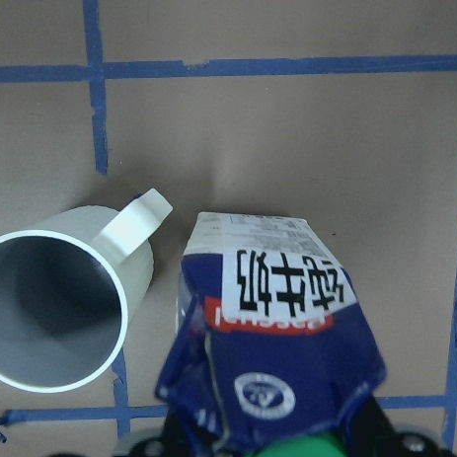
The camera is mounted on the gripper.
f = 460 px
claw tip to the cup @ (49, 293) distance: 19.9 cm
